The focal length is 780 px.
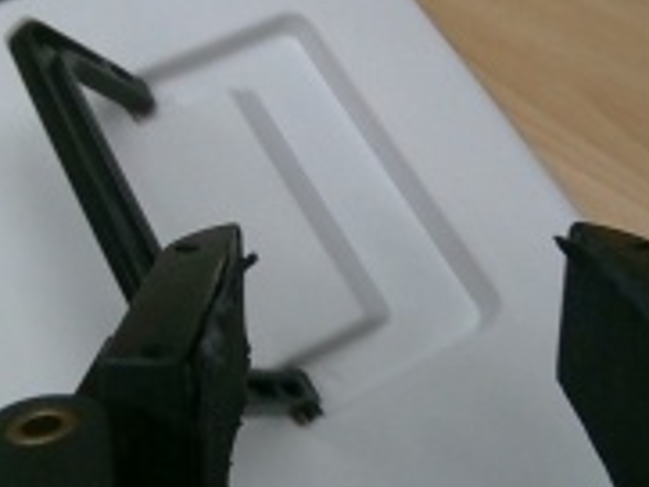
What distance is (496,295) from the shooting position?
21.0cm

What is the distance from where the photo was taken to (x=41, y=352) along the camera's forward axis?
20.2cm

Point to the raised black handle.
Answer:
(91, 166)

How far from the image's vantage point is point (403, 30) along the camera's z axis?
0.811 feet

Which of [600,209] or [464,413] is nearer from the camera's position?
[464,413]

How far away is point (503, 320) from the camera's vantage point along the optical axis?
8.15 inches

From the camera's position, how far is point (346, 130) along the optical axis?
236mm

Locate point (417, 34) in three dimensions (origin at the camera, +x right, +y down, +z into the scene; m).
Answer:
(0.030, -0.067, 0.247)

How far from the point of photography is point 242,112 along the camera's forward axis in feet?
0.779

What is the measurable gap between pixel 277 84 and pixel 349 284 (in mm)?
69

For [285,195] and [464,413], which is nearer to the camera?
[464,413]

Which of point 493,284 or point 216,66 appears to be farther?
point 216,66

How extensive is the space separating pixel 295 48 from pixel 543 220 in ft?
0.310

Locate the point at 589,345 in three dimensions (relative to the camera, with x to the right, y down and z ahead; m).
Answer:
(0.032, 0.012, 0.093)

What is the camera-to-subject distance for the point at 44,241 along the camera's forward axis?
0.704ft

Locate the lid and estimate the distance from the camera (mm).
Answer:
(335, 159), 232 mm

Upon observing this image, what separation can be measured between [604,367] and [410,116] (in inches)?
6.08

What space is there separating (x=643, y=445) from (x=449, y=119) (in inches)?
6.46

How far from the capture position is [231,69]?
244 millimetres
